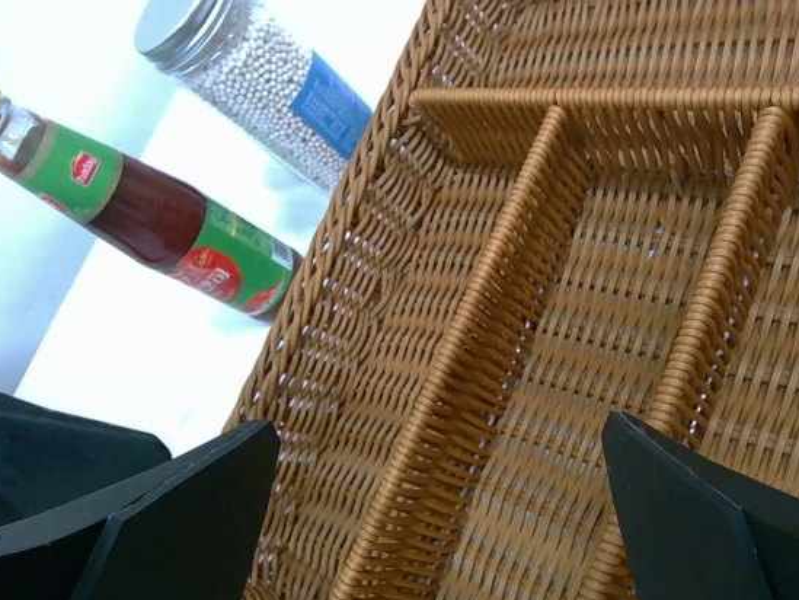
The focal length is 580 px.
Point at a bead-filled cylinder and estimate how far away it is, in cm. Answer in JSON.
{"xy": [253, 75], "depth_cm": 27.2}
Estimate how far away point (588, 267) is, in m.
0.265
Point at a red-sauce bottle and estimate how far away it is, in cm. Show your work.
Location: (152, 219)
Opposite edges: (111, 244), (149, 167)
Span in the image = √((149 - 111)² + (244 - 167)²) = 86 px
True span ≈ 4.5 cm
Depth = focal length · true span / span in the image = 580 · 4.5 / 86 = 30.3 cm
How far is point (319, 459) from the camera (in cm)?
30.6
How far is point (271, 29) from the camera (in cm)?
27.0
